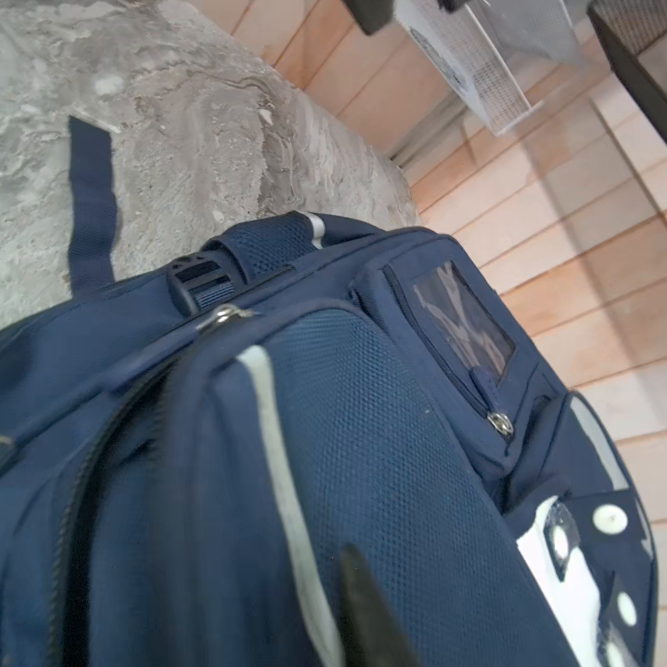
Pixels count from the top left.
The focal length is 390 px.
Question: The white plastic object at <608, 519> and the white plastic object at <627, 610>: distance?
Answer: 0.058 m.

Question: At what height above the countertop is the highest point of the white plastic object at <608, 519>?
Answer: 0.138 m.

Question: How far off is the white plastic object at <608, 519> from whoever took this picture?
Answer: 0.196 m.

